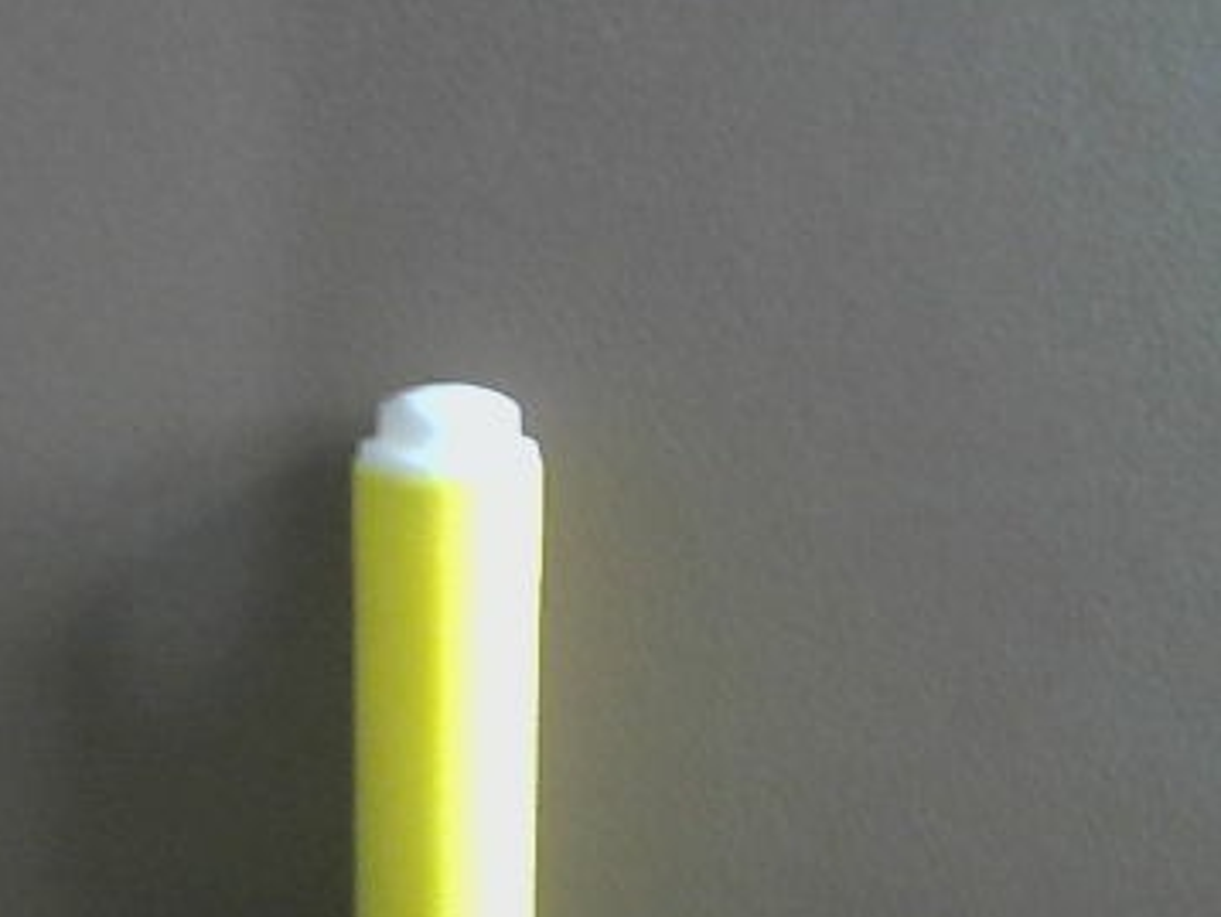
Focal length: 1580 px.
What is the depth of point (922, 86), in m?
0.140
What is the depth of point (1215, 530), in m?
0.145
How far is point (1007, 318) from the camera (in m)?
0.142
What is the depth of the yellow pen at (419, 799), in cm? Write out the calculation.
Physical size ≈ 1.5 cm
Edges: (356, 799), (533, 799)
Size in the image = 533 − 356 = 177 px
Distance = focal length × physical size / size in the image = 1580 × 1.5 / 177 = 13.4 cm
